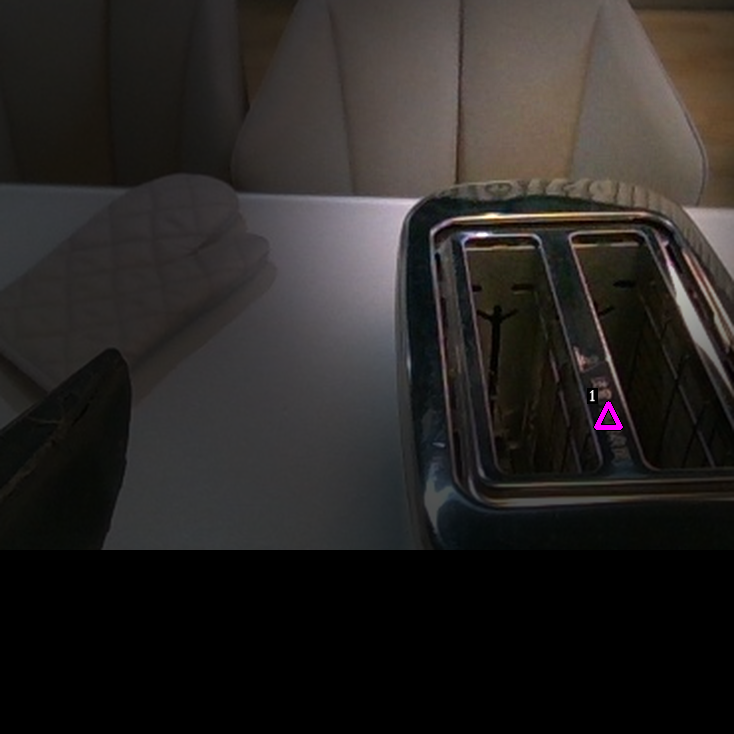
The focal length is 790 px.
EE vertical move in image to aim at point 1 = down
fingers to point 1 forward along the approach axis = 0.144m
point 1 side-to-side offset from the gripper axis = right by 0.075m
